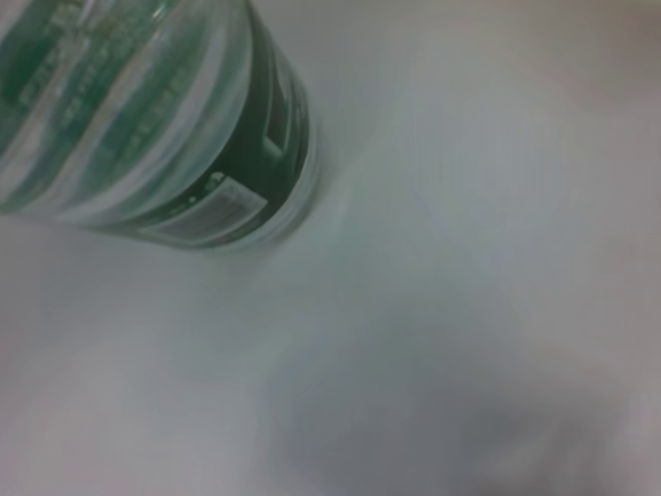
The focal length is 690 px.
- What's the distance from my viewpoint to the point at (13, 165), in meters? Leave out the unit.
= 0.09
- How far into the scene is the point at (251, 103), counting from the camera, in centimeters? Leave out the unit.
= 13
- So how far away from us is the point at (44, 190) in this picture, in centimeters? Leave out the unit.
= 10
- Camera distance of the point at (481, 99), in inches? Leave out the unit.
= 8
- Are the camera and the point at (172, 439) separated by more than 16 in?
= no
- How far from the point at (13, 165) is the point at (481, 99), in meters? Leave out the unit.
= 0.14
